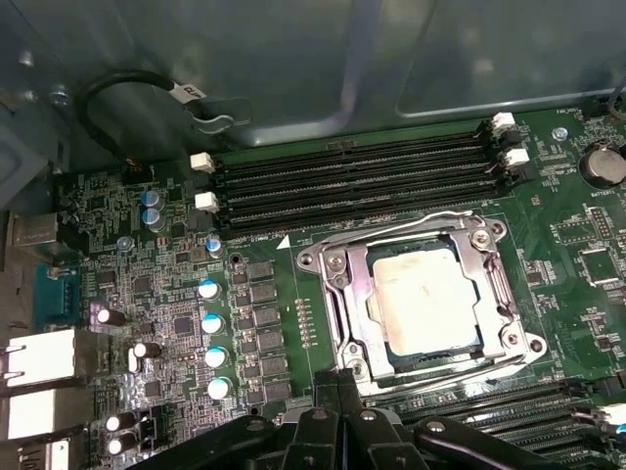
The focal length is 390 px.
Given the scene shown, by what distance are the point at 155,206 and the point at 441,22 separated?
0.142m

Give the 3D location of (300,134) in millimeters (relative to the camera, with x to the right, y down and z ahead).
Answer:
(-5, -53, 199)

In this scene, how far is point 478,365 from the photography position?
0.542ft

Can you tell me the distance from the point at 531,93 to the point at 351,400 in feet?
0.585

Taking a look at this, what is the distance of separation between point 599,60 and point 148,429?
0.257 m

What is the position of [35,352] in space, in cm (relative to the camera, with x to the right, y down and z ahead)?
(-9.7, 4.0, 13.6)

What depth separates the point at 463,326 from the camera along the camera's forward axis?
0.545 feet

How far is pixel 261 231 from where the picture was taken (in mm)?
181

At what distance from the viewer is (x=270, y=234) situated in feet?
0.602

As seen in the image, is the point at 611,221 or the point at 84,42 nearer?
the point at 84,42

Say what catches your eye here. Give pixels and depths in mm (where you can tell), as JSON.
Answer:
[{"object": "black cable", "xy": [118, 76]}, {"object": "silvery cpu cover", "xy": [354, 299], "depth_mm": 170}]

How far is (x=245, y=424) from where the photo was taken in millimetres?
103

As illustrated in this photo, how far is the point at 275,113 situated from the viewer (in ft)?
0.600

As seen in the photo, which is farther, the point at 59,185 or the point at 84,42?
the point at 59,185

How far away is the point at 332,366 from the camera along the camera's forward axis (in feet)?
0.544

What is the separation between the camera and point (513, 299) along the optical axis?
0.567 ft

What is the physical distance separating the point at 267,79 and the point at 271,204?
5.5 cm

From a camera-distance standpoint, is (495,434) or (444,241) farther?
(444,241)
